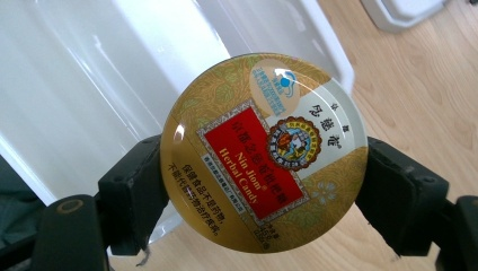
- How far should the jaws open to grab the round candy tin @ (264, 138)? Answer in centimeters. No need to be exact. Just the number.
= 6
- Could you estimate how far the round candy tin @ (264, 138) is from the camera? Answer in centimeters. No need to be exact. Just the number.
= 7
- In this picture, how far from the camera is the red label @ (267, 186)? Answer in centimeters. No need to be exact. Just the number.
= 8
